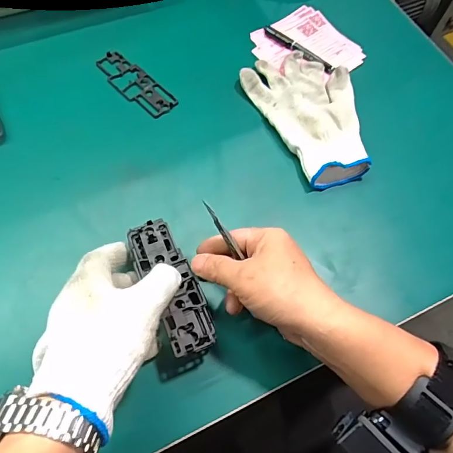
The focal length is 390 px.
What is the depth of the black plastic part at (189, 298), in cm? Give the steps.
Opposite edges: (142, 224), (202, 351)
Actual size across the view ≈ 12.5 cm
Size in the image = √((202 - 142)² + (351 - 224)²) = 140 px
Distance from the camera = focal length × actual size / size in the image = 390 × 12.5 / 140 = 34.8 cm
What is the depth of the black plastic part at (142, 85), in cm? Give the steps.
Opposite edges: (102, 57), (168, 113)
Actual size across the view ≈ 10.9 cm
Size in the image = √((168 - 102)² + (113 - 57)²) = 87 px
Distance from the camera = focal length × actual size / size in the image = 390 × 10.9 / 87 = 48.9 cm
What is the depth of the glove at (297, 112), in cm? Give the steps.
Opposite edges: (259, 60), (347, 183)
Actual size across the view ≈ 18.3 cm
Size in the image = √((347 - 259)² + (183 - 60)²) = 151 px
Distance from the camera = focal length × actual size / size in the image = 390 × 18.3 / 151 = 47.3 cm
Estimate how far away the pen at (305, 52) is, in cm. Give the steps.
Opposite edges: (263, 28), (332, 70)
Actual size across the view ≈ 10.9 cm
Size in the image = √((332 - 263)² + (70 - 28)²) = 81 px
Distance from the camera = focal length × actual size / size in the image = 390 × 10.9 / 81 = 52.5 cm
